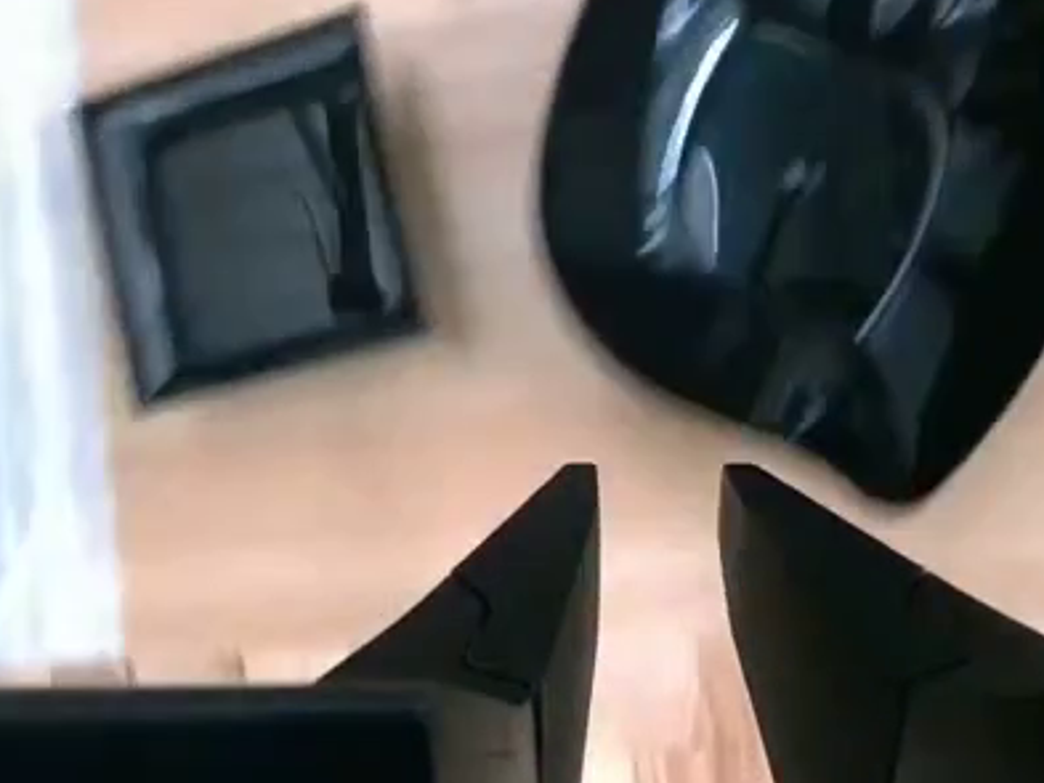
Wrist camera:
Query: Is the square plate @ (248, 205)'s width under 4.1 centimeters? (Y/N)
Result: N
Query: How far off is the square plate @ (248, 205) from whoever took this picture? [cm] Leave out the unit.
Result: 16.7
